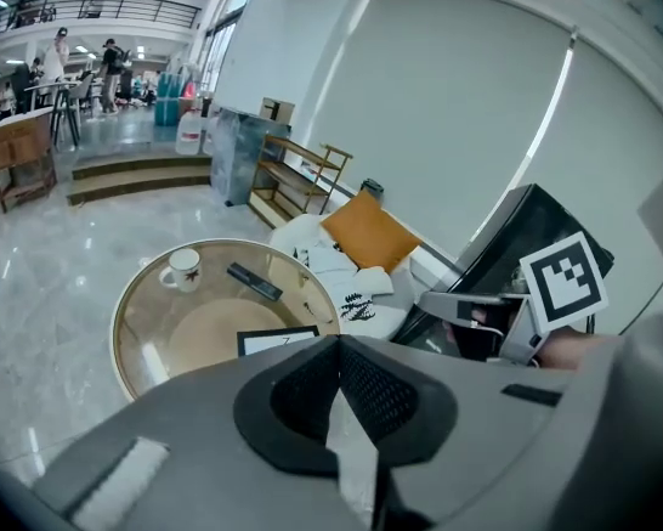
> What's the distance from my viewpoint to the orange cushion near column 361, row 231 (centimetres)? Return JSON.
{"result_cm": 110.6}
> At what distance from the camera does the spot at column 311, row 278 appear (centimetres)? Return JSON.
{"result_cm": 64.0}
> Give me the direct distance from the spot at column 264, row 80 to the orange cushion near column 361, row 231. Give it in centimetres. Return JSON.
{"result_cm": 210.0}
> Determine whether the spot at column 417, row 184 or the spot at column 238, row 205 is closer to the camera. Return JSON.
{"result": "spot at column 417, row 184"}
> What's the depth to the spot at column 434, row 182 (centimetres)? Return JSON.
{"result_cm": 112.6}
> need distance the spot at column 316, row 159 to the spot at column 417, row 184
Give it in centimetres. Return JSON.
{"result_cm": 75.5}
